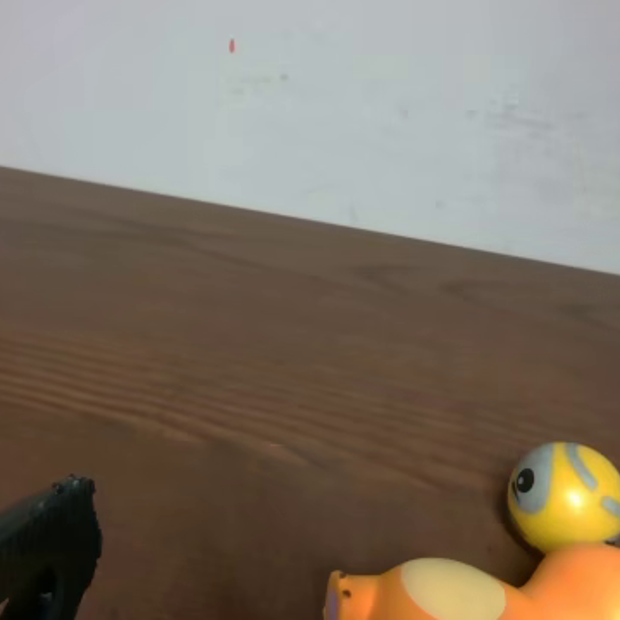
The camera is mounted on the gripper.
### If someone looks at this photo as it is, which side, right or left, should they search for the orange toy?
Right.

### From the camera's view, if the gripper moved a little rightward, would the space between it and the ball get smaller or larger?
Smaller.

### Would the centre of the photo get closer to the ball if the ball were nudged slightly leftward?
Yes.

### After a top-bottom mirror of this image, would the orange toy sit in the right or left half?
Right.

